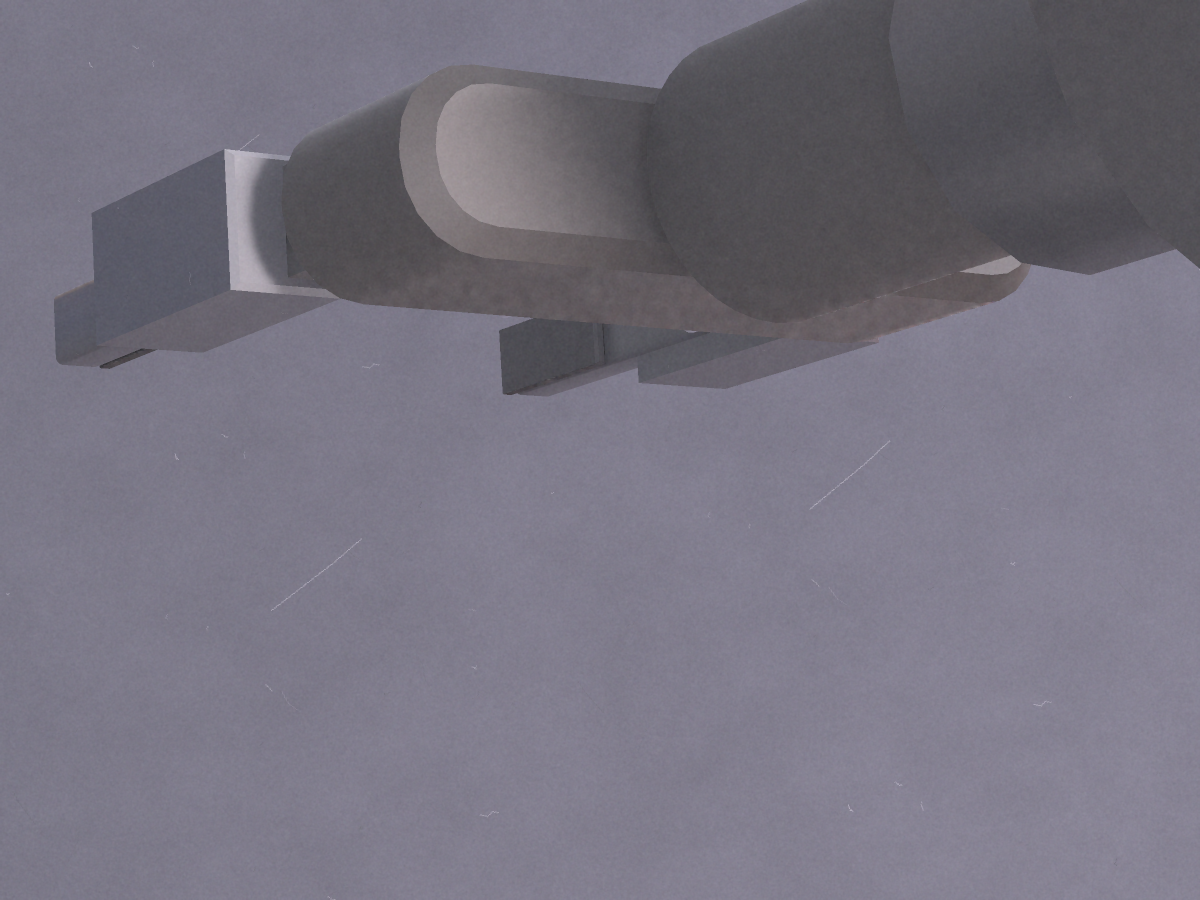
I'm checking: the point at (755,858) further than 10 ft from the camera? no
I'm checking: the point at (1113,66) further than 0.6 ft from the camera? yes
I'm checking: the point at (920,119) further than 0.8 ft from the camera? yes
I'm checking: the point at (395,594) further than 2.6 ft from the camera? yes
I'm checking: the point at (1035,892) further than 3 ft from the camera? yes
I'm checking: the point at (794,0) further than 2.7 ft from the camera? yes
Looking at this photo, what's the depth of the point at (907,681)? 5.2 ft
